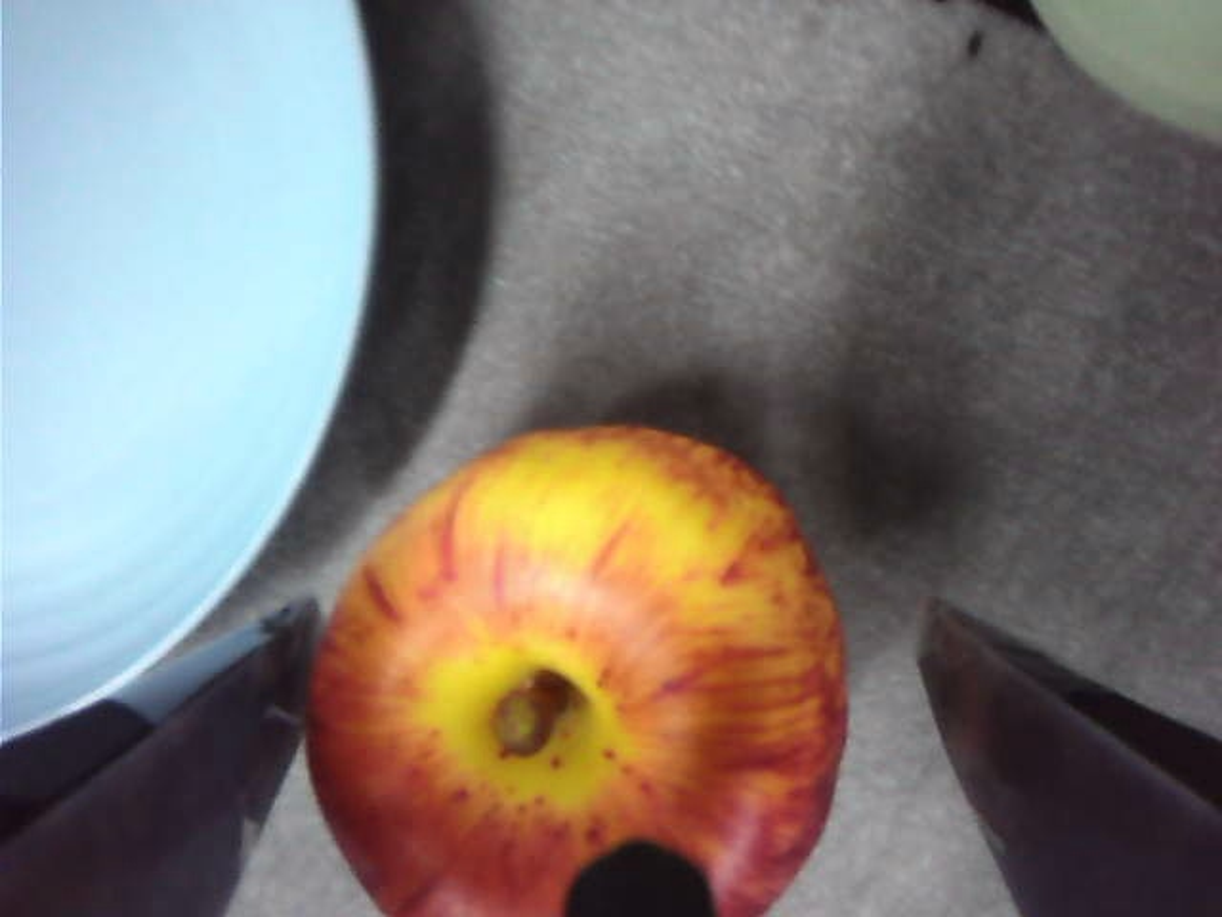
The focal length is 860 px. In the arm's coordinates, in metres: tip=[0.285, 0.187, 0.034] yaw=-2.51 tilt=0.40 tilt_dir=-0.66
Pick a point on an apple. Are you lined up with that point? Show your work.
Apple: pixel (583, 669)
Going straight down, the gripper lands at: (625, 622)
Gap right in the picture ~ 0.000 m
Gap up in the picture ~ 0.001 m
Picture right, in the arm's axes = (cos(yaw), sin(yaw)) = (cos(-2.51), sin(-2.51)) = (-0.807, -0.590)
Picture up, in the arm's axes = (-sin(yaw), cos(yaw)) = (0.590, -0.807)
Move = gap right * picture right + gap up * picture up = 0.000 * (-0.807, -0.590) + 0.001 * (0.590, -0.807) = (0.001, -0.001) m
New position = tip + move = (0.285, 0.187) + (0.001, -0.001) = (0.286, 0.186) m
Length of the move = sqrt(0.001**2 + (-0.001)**2) = 0.001 m
Lined up (within 0.02 m)? 0.001 < 0.02, so yes
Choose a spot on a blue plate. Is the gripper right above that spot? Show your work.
Blue plate: pixel (153, 325)
Going straight down, the gripper lands at: (625, 622)
Gap right in the picture ~ -0.094 m
Gap up in the picture ~ 0.050 m
Picture right, in the arm's axes = (cos(yaw), sin(yaw)) = (cos(-2.51), sin(-2.51)) = (-0.807, -0.590)
Picture up, in the arm's axes = (-sin(yaw), cos(yaw)) = (0.590, -0.807)
Move = gap right * picture right + gap up * picture up = -0.094 * (-0.807, -0.590) + 0.050 * (0.590, -0.807) = (0.105, 0.015) m
New position = tip + move = (0.285, 0.187) + (0.105, 0.015) = (0.390, 0.202) m
Length of the move = sqrt(0.105**2 + 0.015**2) = 0.106 m
Lined up (within 0.02 m)? 0.106 >= 0.02, so no
